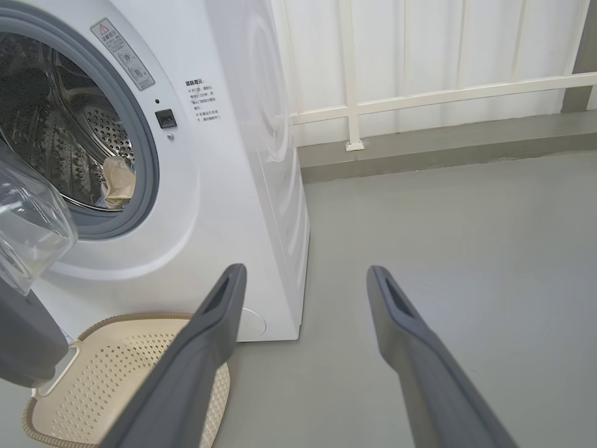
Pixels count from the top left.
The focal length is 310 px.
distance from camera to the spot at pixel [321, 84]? 107.3 cm
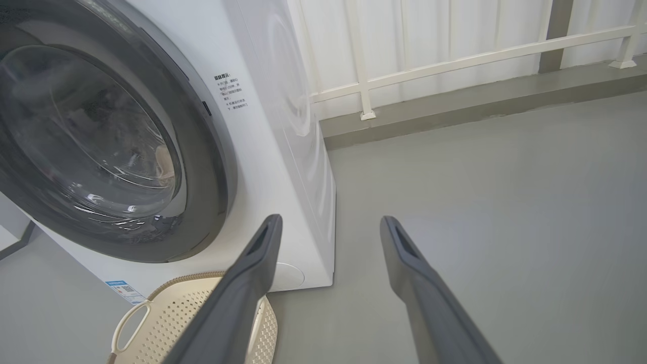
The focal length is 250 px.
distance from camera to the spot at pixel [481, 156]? 83.0 cm
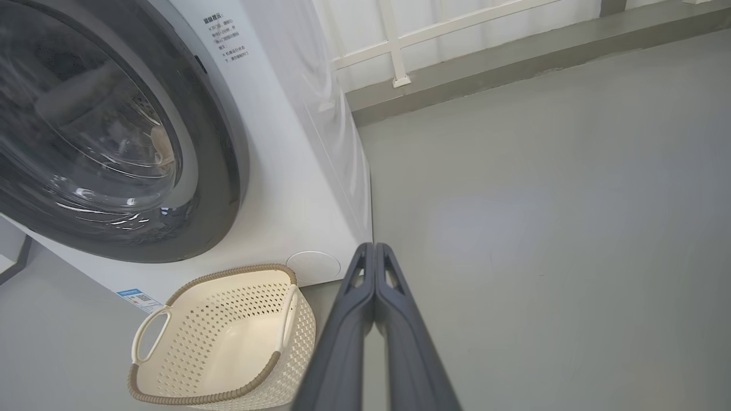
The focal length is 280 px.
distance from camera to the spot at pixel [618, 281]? 41.7 cm
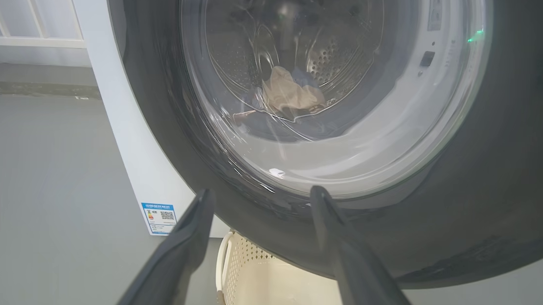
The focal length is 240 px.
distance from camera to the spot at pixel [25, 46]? 101.7 cm
